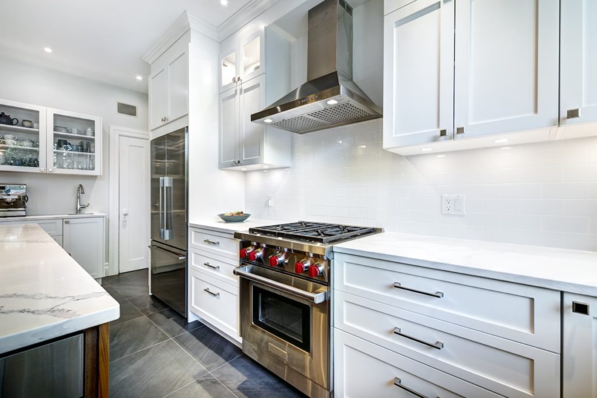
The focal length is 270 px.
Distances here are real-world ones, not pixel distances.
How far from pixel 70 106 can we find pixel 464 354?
521 centimetres

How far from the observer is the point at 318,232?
1.80m

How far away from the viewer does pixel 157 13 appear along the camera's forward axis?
2.58 metres

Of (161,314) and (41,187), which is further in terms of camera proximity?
(41,187)

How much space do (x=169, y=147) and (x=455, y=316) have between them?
2868 mm

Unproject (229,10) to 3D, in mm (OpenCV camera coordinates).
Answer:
(-633, -1745, 2506)

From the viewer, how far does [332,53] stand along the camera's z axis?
201 cm

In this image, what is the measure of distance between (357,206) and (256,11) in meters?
1.93

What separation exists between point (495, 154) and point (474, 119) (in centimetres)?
38

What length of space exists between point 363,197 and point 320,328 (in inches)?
40.7

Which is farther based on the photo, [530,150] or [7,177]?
[7,177]

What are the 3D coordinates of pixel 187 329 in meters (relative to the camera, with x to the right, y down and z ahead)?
(-1.03, 1.22, 2.53)

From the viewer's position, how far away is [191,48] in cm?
265

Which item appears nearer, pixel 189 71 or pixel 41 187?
pixel 189 71

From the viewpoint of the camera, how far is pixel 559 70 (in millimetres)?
1140

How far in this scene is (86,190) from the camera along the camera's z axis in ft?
13.1

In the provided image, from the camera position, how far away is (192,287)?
8.64ft

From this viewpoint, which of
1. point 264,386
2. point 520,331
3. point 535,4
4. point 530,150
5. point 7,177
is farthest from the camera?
point 7,177

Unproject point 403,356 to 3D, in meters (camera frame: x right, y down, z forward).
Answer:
(0.49, 0.73, 1.26)

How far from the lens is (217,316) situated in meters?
2.32

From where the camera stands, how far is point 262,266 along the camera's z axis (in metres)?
1.85

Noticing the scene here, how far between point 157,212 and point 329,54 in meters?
2.44

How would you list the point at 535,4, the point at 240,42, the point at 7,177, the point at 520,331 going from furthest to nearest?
the point at 7,177, the point at 240,42, the point at 535,4, the point at 520,331
